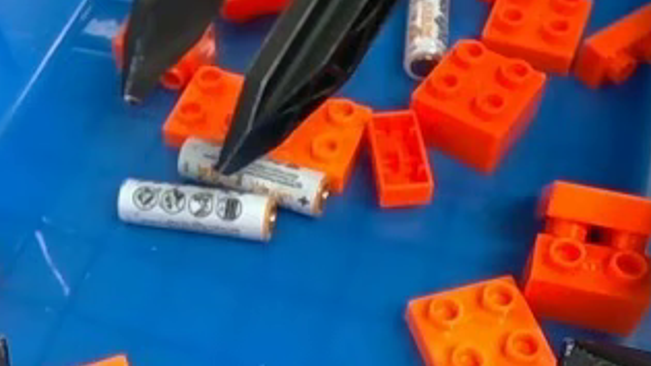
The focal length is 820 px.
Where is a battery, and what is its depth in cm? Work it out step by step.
Position in the image: (300, 191)
Endpoints: (181, 153), (328, 197)
Apparent span = sqrt((328 - 181)**2 + (197 - 153)**2) = 153 px
Real span ~ 4.6 cm
Distance = focal length * real span / apparent span = 820 * 4.6 / 153 = 24.7 cm
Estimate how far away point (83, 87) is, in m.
0.276
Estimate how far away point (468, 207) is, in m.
0.238
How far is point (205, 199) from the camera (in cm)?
23.7
